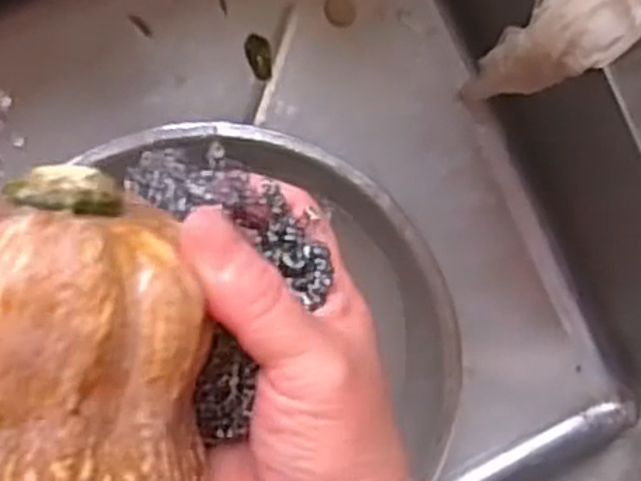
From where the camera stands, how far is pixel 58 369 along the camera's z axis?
0.23 m

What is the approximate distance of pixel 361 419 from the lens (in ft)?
0.89

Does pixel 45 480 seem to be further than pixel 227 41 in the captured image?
No

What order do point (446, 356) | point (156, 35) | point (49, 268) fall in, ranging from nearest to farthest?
point (49, 268) < point (446, 356) < point (156, 35)

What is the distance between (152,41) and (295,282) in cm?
33.5

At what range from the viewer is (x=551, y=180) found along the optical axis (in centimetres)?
56.3

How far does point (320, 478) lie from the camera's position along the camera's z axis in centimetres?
27.0

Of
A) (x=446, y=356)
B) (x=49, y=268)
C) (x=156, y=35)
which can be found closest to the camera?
(x=49, y=268)

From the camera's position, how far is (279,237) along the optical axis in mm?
291

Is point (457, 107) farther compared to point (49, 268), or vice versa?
point (457, 107)

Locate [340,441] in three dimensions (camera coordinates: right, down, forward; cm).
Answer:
(0.6, 5.7, 26.7)

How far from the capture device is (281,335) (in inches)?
10.14

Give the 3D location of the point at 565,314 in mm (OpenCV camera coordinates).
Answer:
(163, 49, 600)

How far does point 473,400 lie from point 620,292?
12.2cm

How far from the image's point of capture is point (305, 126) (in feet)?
1.95

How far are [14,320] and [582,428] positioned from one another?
45.7 centimetres

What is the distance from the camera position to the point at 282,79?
0.59 m

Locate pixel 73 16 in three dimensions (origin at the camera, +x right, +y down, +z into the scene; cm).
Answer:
(-14.9, -13.7, 57.3)

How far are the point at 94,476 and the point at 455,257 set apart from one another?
399 mm

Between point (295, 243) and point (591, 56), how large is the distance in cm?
17.6

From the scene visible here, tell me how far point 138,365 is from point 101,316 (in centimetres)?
1.9

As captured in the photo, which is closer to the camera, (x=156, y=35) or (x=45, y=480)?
(x=45, y=480)

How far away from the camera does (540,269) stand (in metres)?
0.60
